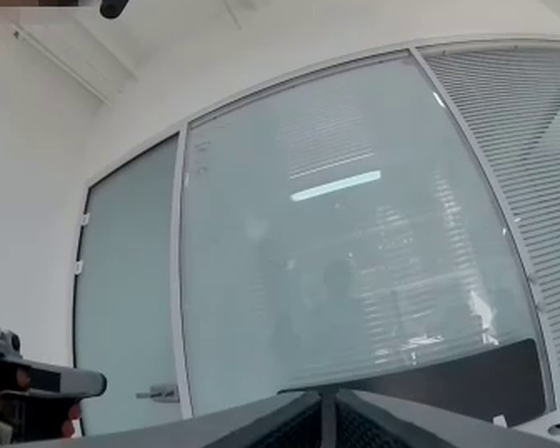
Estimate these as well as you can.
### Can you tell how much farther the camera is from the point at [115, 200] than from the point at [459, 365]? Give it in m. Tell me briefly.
0.989 m farther.

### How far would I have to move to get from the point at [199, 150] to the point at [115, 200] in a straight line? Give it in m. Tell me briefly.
The distance is about 0.661 m.

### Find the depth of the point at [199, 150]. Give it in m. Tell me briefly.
That's 1.314 m.

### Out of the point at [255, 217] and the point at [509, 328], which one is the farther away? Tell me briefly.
Farther: the point at [255, 217]

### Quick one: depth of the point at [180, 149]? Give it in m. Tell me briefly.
It's roughly 1.358 m from the lens.

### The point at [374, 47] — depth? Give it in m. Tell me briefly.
Looks like 1.149 m.

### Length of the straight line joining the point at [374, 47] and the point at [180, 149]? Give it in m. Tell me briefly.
Roughly 1.135 m in a straight line.

